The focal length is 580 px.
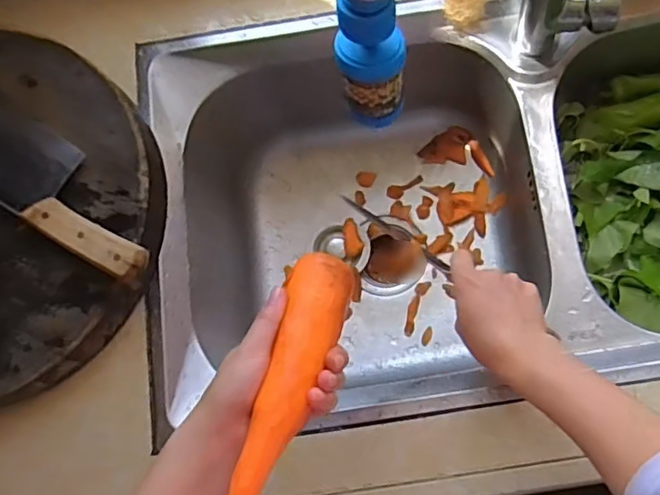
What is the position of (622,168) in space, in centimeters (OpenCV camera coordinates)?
(34.0, -9.3, 62.7)

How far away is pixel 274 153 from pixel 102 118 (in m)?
0.243

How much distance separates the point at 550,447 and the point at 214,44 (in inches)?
21.40

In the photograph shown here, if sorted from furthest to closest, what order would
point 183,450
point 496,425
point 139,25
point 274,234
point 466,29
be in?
point 274,234, point 139,25, point 466,29, point 496,425, point 183,450

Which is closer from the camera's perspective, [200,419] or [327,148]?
[200,419]

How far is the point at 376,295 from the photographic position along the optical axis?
30.15 inches

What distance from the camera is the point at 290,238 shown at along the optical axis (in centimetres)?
80.2

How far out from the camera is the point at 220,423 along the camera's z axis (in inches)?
15.35

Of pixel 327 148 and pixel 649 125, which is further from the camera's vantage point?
pixel 327 148

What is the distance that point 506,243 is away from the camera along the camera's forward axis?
717 mm

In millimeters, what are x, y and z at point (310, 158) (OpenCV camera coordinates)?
(-21, -120, 823)

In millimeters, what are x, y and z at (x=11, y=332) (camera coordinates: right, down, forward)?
(-282, 80, 582)

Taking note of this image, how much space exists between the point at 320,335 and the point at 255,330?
44 millimetres

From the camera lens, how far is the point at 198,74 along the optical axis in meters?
0.681

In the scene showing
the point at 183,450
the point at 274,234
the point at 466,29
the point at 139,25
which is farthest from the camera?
the point at 274,234

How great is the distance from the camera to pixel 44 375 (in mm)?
573

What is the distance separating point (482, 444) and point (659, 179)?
366 mm

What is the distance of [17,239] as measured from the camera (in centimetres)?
60.2

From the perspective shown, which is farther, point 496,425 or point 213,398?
point 496,425

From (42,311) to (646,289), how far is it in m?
0.616

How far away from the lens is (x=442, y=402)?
0.512 metres

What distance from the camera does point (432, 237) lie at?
0.771 m

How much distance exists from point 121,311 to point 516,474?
395 mm
